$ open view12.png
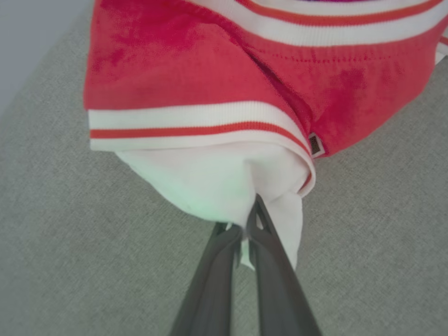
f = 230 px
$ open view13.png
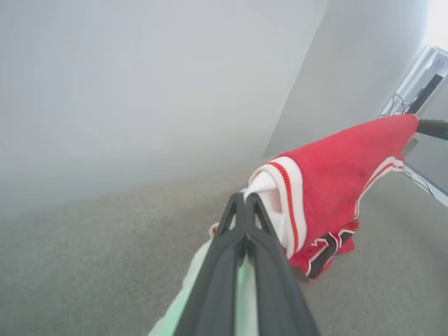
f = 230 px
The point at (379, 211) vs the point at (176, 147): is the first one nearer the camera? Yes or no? Yes
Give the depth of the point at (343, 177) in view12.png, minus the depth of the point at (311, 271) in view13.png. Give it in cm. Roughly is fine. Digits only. -12
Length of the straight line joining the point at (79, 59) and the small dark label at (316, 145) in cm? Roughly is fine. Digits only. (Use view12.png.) 20
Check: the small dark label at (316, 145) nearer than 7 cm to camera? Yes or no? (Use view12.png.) No
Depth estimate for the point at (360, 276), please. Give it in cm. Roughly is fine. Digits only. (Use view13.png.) 28
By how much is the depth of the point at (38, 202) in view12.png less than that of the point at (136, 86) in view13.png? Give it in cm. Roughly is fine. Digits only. 19
